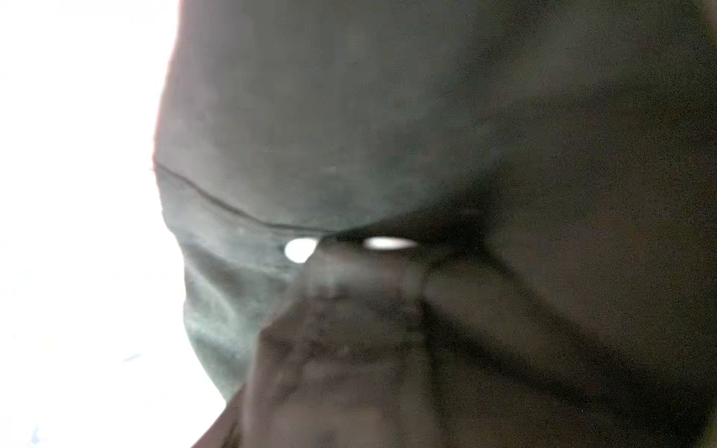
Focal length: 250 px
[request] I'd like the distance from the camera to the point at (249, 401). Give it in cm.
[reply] 7.2 cm, roughly.
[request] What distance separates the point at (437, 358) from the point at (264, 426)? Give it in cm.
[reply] They're about 4.6 cm apart.
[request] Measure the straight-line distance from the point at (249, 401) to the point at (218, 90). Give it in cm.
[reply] Best guess: 8.0 cm.
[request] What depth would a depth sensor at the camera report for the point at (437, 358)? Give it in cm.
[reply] Maybe 6.4 cm.
